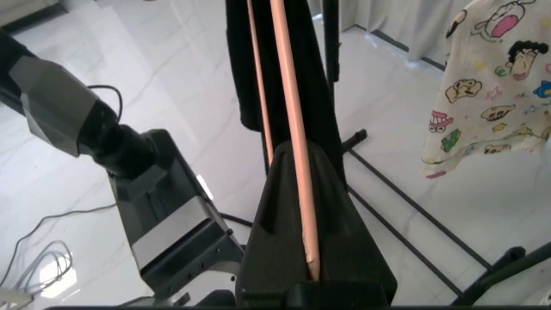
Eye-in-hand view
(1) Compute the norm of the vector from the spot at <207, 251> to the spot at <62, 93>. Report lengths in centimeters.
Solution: roughly 31.6 centimeters
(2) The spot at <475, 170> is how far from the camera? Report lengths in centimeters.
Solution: Close to 114.7 centimeters.
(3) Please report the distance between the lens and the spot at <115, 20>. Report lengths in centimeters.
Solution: Maybe 268.1 centimeters.
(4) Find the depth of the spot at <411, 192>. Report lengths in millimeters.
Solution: 1159 millimeters from the camera.
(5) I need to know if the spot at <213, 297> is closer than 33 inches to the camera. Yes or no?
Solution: Yes.
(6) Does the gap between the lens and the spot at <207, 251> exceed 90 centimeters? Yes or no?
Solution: No.
